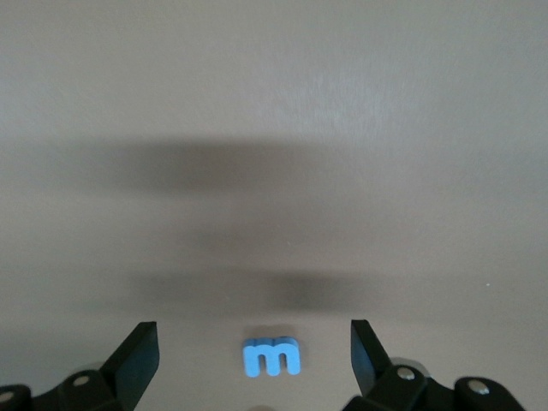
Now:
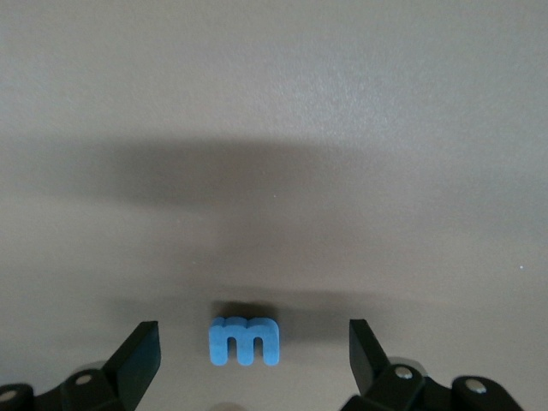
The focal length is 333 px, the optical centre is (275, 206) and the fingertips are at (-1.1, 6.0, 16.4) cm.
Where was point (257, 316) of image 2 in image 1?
[280, 336]
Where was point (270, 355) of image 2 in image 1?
[292, 367]
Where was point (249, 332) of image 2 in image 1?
[275, 349]
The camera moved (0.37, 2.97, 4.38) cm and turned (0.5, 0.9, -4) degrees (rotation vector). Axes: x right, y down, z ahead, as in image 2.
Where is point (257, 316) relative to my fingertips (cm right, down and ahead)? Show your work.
Match in image 1: (280, 336)
Lens distortion: small
Without the rotation = (280, 336) rotated by (-0.5, -0.9, 4) degrees = (266, 339)
Disparity in y = 339 - 316 = 23 px
Pixels from centre = 339 - 206 = 133 px
Depth = (focal length * move down - pixels from centre * move ahead) / disparity = (333 * 2.97 - 133 * 4.38) / 23 = (989.01 - 582.54) / 23 = 406.47 / 23 = 17.7 cm
Right of the camera = (x - centre x) * depth / focal length = (257 - 275) * 17.7 / 333 = -1.0 cm
Down from the camera = (y - centre y) * depth / focal length = (316 - 206) * 17.7 / 333 = 5.8 cm
Offset = (right, down, depth) - fingertips = (-1.0, 5.8, 17.7) - (-1.1, 6.0, 16.4) = (0.1, -0.2, 1.3) cm
Is that point where the fingertips would close? maybe
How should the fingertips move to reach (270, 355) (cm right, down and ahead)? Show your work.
Match in image 1: (292, 367)
Lens distortion: small
Without the rotation = (292, 367) rotated by (-0.5, -0.9, 4) degrees = (275, 371)
Disparity in y = 371 - 355 = 16 px
Pixels from centre = 371 - 206 = 165 px
Depth = (focal length * move down - pixels from centre * move ahead) / disparity = (333 * 2.97 - 165 * 4.38) / 16 = (989.01 - 722.7) / 16 = 266.31 / 16 = 16.6 cm
Right of the camera = (x - centre x) * depth / focal length = (270 - 275) * 16.6 / 333 = -0.2 cm
Down from the camera = (y - centre y) * depth / focal length = (355 - 206) * 16.6 / 333 = 7.4 cm
Offset = (right, down, depth) - fingertips = (-0.2, 7.4, 16.6) - (-1.1, 6.0, 16.4) = (0.9, 1.4, 0.2) cm
Is that point where the fingertips would close? maybe
